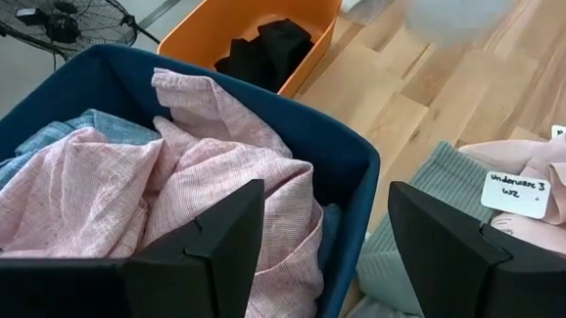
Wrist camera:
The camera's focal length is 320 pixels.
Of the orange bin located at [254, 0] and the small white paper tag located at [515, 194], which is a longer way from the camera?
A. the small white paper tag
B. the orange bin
B
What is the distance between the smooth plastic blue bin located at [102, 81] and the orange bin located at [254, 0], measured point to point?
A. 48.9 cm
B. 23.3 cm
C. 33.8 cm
B
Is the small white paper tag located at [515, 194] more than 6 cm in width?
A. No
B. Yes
A
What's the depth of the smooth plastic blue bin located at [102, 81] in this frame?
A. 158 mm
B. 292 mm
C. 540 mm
B
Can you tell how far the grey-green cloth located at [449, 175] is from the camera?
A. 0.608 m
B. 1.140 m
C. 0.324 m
C
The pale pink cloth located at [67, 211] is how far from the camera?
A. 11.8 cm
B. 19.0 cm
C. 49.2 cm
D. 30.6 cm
B
